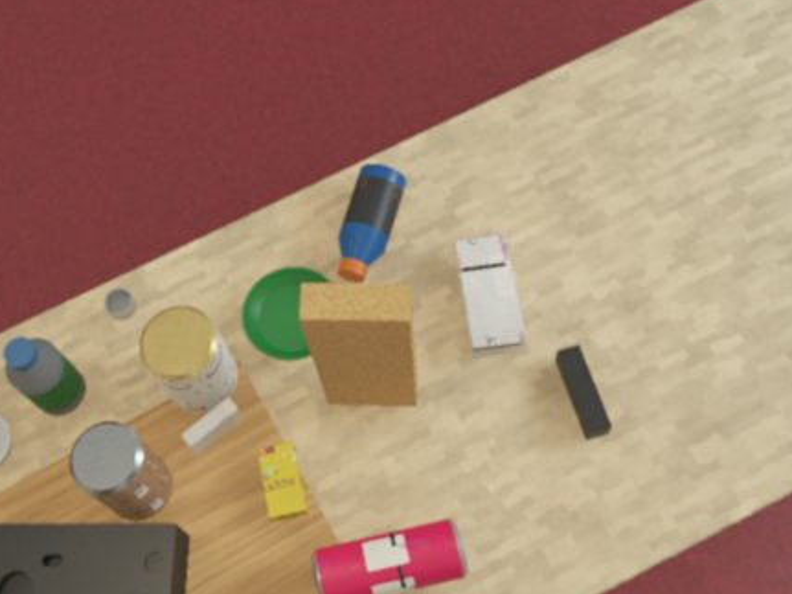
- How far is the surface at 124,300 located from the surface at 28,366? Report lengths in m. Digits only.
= 0.162
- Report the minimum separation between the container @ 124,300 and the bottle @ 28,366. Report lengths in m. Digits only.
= 0.064
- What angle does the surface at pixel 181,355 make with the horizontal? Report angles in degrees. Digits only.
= 0
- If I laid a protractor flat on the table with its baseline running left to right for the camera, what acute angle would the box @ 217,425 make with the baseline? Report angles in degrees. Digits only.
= 41
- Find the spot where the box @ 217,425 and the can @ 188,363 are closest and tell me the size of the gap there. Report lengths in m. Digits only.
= 0.008
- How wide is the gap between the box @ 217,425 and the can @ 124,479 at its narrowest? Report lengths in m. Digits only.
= 0.029
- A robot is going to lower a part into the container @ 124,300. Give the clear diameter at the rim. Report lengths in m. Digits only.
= 0.027
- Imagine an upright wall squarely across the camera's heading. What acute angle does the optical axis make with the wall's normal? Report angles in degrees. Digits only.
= 67
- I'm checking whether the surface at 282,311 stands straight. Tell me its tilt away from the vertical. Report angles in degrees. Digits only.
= 90
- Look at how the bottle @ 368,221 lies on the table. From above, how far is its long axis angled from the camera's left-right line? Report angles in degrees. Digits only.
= 74
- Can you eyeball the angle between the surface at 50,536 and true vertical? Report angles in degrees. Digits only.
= 90
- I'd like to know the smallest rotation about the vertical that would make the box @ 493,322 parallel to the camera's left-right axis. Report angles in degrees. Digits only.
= 82
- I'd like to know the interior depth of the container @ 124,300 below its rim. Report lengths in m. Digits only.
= 0.017
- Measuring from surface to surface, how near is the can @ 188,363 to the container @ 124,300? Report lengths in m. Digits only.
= 0.069
